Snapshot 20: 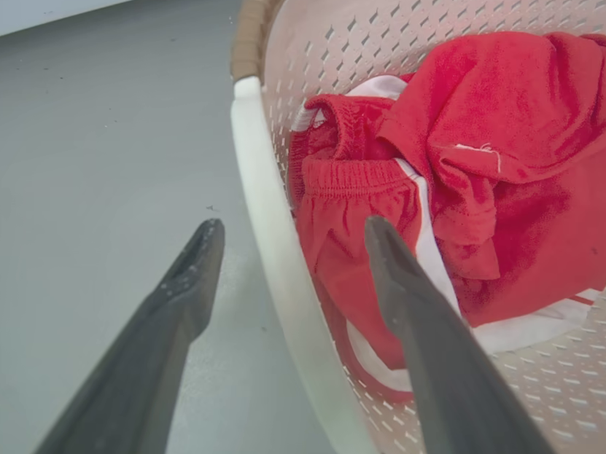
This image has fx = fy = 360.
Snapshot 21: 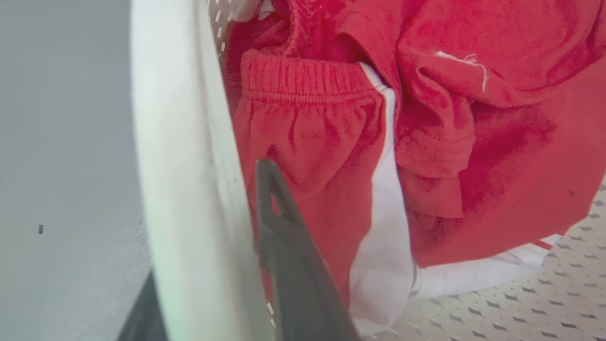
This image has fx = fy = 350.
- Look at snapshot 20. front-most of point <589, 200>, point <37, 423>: point <589, 200>
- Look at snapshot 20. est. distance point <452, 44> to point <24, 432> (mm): 399
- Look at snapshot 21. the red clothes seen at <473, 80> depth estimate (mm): 175
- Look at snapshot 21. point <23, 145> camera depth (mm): 382
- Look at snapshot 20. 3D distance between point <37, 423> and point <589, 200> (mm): 405
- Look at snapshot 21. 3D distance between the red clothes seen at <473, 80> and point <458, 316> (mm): 146
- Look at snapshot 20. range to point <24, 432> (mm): 257
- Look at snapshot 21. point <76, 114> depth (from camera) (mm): 403
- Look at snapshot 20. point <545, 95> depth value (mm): 218
